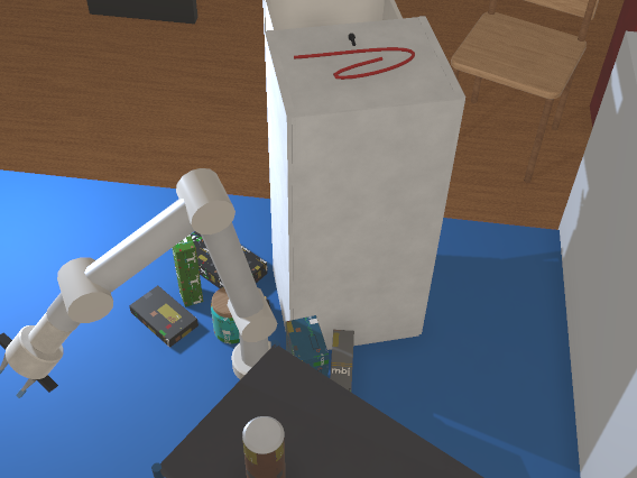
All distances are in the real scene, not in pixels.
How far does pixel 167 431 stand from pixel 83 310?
1.264ft

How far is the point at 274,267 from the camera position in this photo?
5.894ft

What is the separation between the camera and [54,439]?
1.550 metres

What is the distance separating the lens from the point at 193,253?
165.1 centimetres

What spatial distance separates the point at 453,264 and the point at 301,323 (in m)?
0.487

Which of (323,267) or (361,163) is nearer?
(361,163)

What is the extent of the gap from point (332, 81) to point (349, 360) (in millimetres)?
559

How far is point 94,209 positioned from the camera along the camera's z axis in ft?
6.401

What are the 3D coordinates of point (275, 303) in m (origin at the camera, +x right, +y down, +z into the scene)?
(-0.092, 0.138, 1.773)

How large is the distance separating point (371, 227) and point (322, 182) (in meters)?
0.153

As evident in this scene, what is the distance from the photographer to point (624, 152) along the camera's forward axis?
146.5 cm

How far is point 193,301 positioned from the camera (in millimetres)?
1757

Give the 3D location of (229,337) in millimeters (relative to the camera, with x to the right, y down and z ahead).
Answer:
(-180, 199, 1677)

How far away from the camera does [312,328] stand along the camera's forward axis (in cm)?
151.0

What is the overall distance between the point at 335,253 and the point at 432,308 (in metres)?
0.387

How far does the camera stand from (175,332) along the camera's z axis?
168.6 centimetres

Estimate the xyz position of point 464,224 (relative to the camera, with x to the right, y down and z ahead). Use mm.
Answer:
(344, -33, 1937)

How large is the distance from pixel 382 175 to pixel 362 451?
0.444 metres

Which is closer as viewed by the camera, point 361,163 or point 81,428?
point 361,163

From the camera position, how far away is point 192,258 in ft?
5.450
